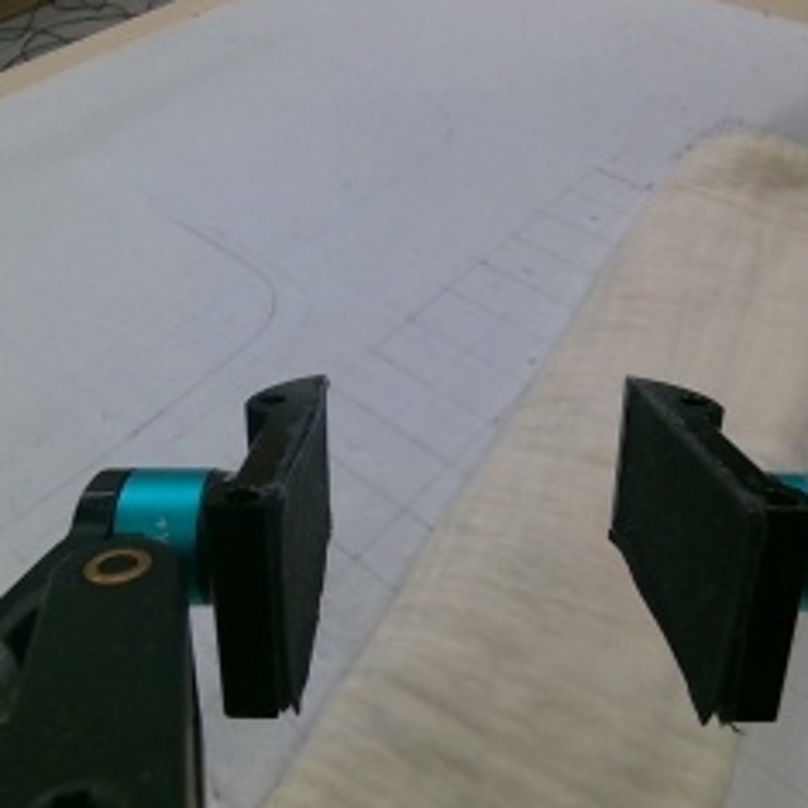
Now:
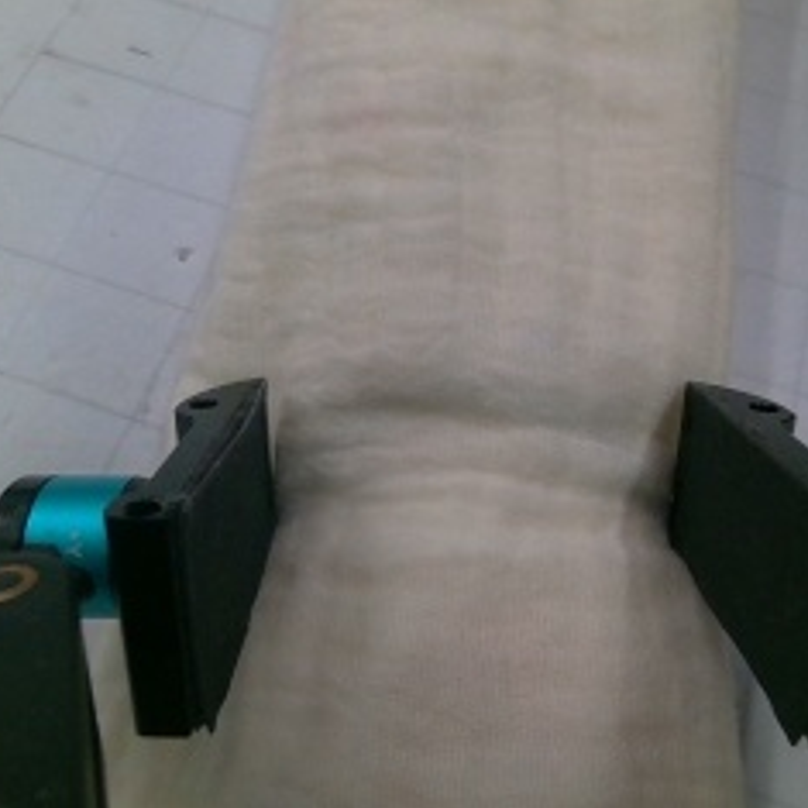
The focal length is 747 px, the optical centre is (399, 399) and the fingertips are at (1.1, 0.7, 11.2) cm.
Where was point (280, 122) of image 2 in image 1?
[600, 298]
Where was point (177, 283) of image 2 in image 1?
[524, 372]
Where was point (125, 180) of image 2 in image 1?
[508, 324]
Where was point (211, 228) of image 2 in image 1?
[544, 352]
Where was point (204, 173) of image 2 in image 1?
[548, 329]
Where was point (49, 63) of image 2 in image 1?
[482, 267]
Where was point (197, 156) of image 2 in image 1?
[547, 321]
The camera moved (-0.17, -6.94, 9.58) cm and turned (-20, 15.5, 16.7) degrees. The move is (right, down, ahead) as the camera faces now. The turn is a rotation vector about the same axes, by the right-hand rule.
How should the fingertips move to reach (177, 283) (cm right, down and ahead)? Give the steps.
Match in image 1: (524, 372)
Lens distortion: small
With the camera's turn undone = (524, 372) rotated by (20, -15.5, -16.7) degrees = (269, 92)
Shift in y = 92 - 283 = -191 px
Pixels from centre = 92 - 399 = -307 px
Depth = (focal length * move down - pixels from centre * move ahead) / shift = (747 * (-6.94) - (-307) * 9.58) / (-191) = (-5184.18 - (-2941.06)) / (-191) = -2243.12 / (-191) = 11.7 cm
Right of the camera = (x - centre x) * depth / focal length = (177 - 399) * 11.7 / 747 = -3.5 cm
Down from the camera = (y - centre y) * depth / focal length = (283 - 399) * 11.7 / 747 = -1.8 cm
Offset = (right, down, depth) - fingertips = (-3.5, -1.8, 11.7) - (1.1, 0.7, 11.2) = (-4.6, -2.5, 0.5) cm
Would the fingertips close on that exact spot? no
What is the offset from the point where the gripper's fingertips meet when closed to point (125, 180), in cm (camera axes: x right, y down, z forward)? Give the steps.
Match in image 1: (508, 324)
Lens distortion: small
With the camera's turn undone = (508, 324) rotated by (20, -15.5, -16.7) degrees = (236, 40)
Shift in y = 40 - 180 = -140 px
Pixels from centre = 40 - 399 = -359 px
Depth = (focal length * move down - pixels from centre * move ahead) / shift = (747 * (-6.94) - (-359) * 9.58) / (-140) = (-5184.18 - (-3439.22)) / (-140) = -1744.96 / (-140) = 12.5 cm
Right of the camera = (x - centre x) * depth / focal length = (125 - 399) * 12.5 / 747 = -4.6 cm
Down from the camera = (y - centre y) * depth / focal length = (180 - 399) * 12.5 / 747 = -3.7 cm
Offset = (right, down, depth) - fingertips = (-4.6, -3.7, 12.5) - (1.1, 0.7, 11.2) = (-5.7, -4.4, 1.3) cm
Would the fingertips close on that exact spot? no
